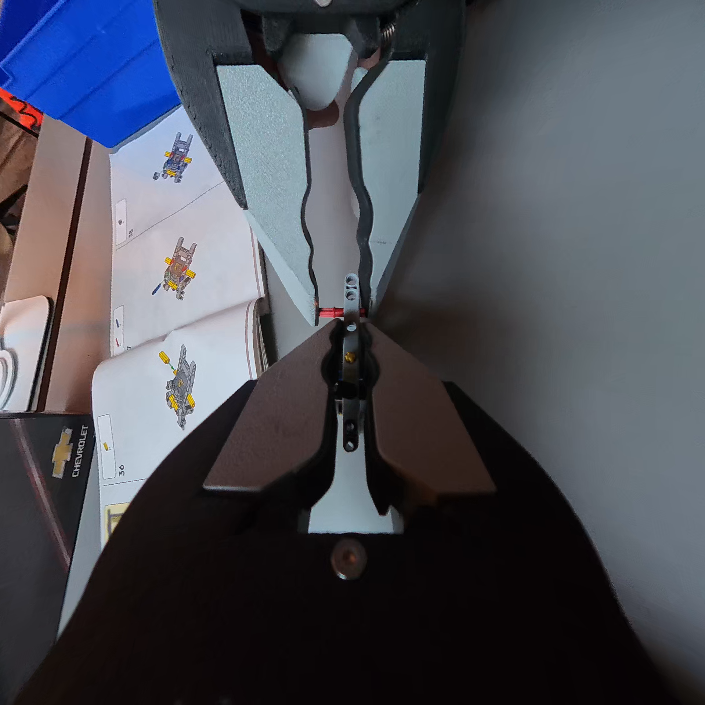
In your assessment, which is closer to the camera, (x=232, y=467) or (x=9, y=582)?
(x=232, y=467)

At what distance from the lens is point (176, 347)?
246 millimetres

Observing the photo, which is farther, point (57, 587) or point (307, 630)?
point (57, 587)

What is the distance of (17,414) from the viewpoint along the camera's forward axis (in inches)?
9.62

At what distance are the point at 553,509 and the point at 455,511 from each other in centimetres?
2.0

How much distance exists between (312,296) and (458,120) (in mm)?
160

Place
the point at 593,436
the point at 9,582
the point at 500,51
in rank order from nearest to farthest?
the point at 593,436 → the point at 500,51 → the point at 9,582

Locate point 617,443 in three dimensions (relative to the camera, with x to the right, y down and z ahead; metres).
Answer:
(0.120, 0.041, 0.134)

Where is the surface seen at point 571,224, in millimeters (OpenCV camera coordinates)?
(116, -68, 156)

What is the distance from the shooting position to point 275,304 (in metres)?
0.228

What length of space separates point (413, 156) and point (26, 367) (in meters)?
0.500

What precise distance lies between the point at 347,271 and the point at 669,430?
184 mm

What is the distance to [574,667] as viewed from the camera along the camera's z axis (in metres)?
0.039

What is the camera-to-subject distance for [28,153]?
7.290 feet

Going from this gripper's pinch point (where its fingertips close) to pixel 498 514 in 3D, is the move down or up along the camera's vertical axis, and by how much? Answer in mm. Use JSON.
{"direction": "down", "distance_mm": 48}

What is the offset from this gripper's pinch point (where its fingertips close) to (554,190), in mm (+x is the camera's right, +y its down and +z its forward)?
(111, -74, 10)

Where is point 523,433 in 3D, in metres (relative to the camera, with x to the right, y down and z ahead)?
(0.086, 0.041, 0.149)

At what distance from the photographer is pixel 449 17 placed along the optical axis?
0.312 feet

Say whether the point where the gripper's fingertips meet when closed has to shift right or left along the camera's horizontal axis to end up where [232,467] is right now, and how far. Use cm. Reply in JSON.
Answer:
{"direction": "left", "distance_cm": 2.8}

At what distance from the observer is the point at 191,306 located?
10.16 inches

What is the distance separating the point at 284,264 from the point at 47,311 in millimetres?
419

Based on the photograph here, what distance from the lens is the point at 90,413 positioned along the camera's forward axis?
29.8cm

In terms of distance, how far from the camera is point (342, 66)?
0.371ft

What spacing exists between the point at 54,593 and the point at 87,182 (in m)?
0.463

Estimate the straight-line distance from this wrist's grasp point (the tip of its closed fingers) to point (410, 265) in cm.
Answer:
6.6

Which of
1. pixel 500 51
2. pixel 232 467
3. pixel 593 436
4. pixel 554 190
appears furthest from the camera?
pixel 500 51

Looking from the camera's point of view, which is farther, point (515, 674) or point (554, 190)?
point (554, 190)
